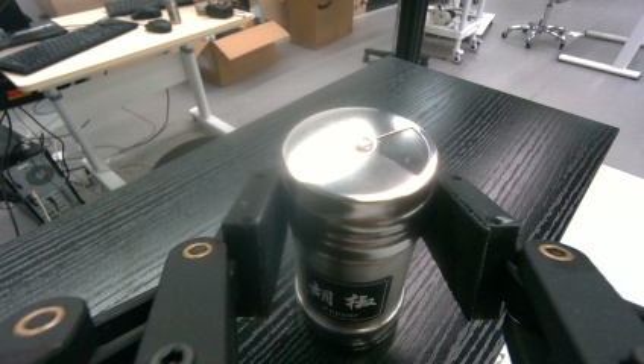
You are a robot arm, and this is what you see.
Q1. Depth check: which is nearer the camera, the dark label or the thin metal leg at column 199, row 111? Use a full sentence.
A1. Out of the dark label and the thin metal leg at column 199, row 111, closest to the camera is the dark label.

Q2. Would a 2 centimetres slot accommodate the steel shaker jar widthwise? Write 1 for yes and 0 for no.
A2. 0

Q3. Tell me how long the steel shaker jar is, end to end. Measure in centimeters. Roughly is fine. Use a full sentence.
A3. A ruler laid along the steel shaker jar would read about 7 centimetres.

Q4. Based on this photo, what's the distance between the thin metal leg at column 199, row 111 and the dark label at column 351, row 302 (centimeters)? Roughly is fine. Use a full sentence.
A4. The segment joining the thin metal leg at column 199, row 111 and the dark label at column 351, row 302 has a length of 182 centimetres.

